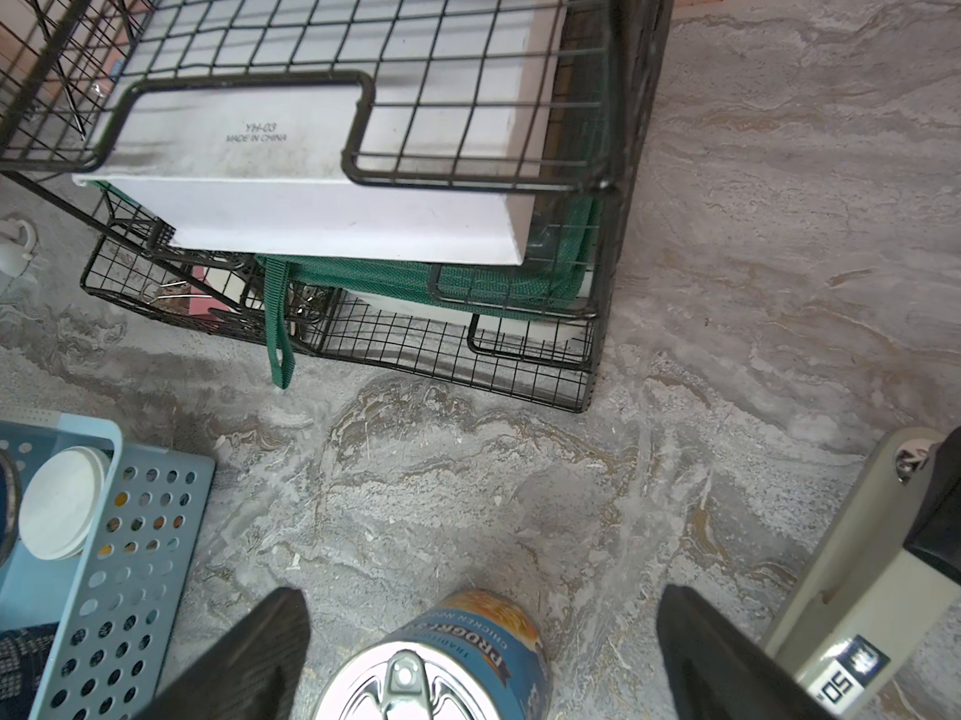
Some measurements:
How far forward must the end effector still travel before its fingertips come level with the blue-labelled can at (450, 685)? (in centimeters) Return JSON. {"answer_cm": 2.9}
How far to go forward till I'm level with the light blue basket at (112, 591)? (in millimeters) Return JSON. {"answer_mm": 116}
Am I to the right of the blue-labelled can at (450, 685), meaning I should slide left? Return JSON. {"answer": true}
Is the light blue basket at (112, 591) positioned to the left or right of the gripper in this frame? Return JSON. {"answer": "left"}
